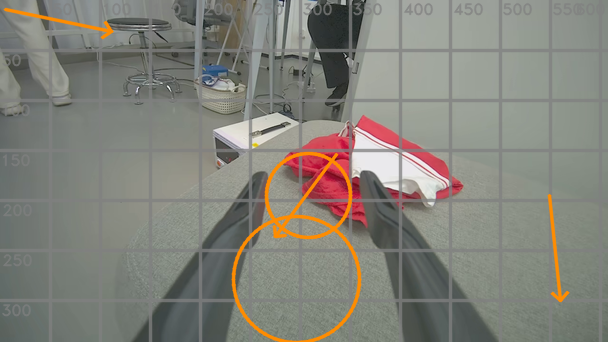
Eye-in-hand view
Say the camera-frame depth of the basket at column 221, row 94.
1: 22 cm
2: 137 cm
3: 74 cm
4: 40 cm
2

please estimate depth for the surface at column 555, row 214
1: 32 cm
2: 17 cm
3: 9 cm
1

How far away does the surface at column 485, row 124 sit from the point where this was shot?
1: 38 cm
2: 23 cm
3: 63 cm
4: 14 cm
3

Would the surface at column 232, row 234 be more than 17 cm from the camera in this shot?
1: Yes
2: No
2

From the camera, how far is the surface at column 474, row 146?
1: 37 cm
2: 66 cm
2

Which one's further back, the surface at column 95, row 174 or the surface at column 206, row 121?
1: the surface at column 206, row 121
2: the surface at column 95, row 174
1

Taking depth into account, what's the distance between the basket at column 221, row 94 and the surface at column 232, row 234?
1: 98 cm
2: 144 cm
2

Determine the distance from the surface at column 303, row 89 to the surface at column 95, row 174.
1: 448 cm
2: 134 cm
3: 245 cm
2

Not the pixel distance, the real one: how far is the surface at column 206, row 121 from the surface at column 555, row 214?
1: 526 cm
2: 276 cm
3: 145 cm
3

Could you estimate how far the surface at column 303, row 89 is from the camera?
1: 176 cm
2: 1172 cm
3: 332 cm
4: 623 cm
1

